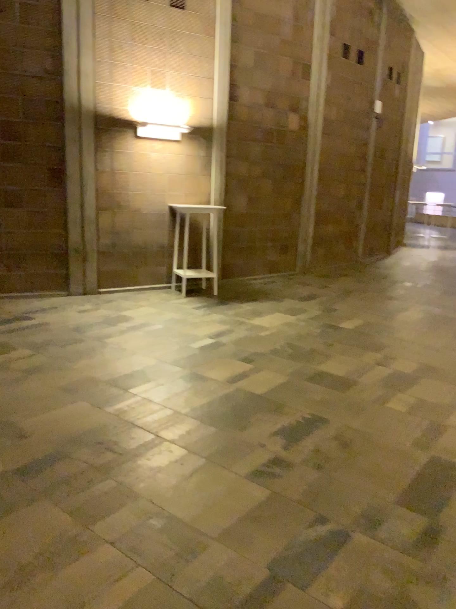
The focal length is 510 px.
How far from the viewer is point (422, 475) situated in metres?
2.64

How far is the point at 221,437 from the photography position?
2.95 m

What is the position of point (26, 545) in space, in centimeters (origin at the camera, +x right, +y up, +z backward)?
(-81, -99, -204)

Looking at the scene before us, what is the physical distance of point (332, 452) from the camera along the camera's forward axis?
112 inches

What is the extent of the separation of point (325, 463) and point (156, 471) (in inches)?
35.3

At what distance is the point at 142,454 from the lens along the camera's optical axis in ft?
8.95

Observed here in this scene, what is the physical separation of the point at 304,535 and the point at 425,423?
1.46m

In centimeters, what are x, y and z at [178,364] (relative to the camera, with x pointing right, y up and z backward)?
(-40, -54, -412)

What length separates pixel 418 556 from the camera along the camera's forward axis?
2.06 meters

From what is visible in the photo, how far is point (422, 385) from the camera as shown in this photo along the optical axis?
386cm

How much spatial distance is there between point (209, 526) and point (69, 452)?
94 centimetres

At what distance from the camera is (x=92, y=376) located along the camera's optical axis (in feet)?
12.4

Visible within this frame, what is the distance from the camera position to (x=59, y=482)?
244cm

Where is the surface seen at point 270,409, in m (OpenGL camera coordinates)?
(0.29, -0.74, -3.36)

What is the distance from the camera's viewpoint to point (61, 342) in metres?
4.48

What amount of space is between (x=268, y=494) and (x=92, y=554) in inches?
33.5

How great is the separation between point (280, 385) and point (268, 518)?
1553 millimetres
